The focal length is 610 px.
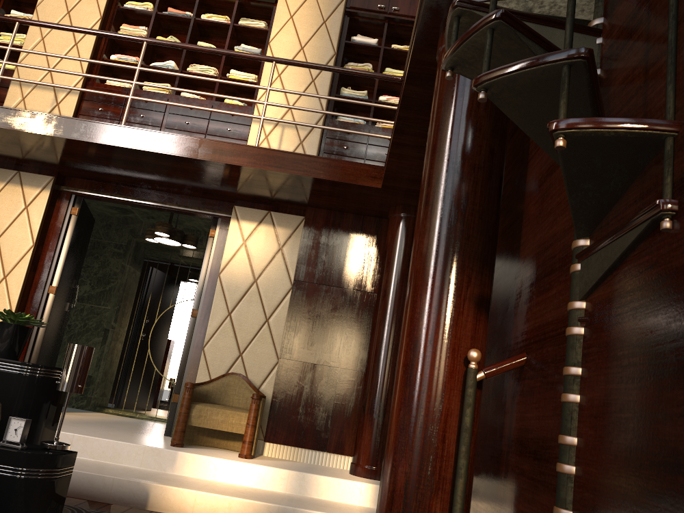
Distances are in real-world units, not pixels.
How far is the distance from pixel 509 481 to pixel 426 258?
776mm

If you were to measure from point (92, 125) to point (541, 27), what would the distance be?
348cm

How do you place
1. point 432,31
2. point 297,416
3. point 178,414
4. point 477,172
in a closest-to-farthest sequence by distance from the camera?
point 477,172 → point 432,31 → point 178,414 → point 297,416

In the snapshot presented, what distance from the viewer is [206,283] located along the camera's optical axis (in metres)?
4.93

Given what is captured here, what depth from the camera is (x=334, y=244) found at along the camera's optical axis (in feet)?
15.7

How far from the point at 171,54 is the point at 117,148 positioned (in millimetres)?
1762

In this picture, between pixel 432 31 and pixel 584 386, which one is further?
pixel 432 31

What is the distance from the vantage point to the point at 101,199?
5.10 metres

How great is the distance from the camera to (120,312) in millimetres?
6497

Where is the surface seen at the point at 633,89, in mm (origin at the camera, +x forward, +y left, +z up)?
(1450, -696, 399)

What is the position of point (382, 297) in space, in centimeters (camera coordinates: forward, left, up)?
(436, -29, -29)

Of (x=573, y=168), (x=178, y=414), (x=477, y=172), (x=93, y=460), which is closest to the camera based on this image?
(x=573, y=168)

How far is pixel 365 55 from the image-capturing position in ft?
18.5

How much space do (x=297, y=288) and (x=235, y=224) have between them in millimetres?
760

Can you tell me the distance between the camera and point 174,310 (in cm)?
665

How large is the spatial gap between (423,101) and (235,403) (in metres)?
2.60

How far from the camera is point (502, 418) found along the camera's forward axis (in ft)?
6.90

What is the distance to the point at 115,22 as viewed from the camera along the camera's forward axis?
5.51 meters

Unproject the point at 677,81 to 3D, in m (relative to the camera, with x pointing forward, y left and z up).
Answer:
(1.24, -0.69, 0.36)

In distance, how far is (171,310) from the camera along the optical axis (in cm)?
665

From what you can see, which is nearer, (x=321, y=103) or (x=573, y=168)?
(x=573, y=168)

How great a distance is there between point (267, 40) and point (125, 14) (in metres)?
1.38

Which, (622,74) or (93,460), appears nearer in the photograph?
(622,74)
